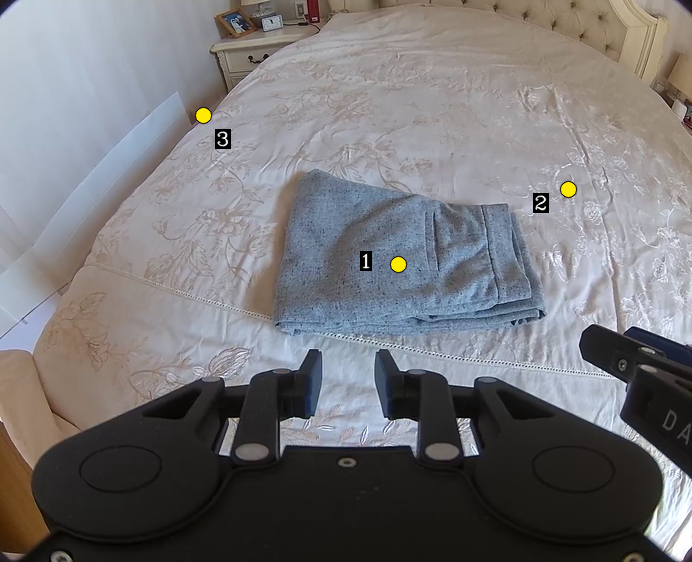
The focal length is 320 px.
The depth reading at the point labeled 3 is 1486 mm.
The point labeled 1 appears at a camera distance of 364 mm.
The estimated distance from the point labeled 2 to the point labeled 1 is 410 mm.
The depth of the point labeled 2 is 493 mm.
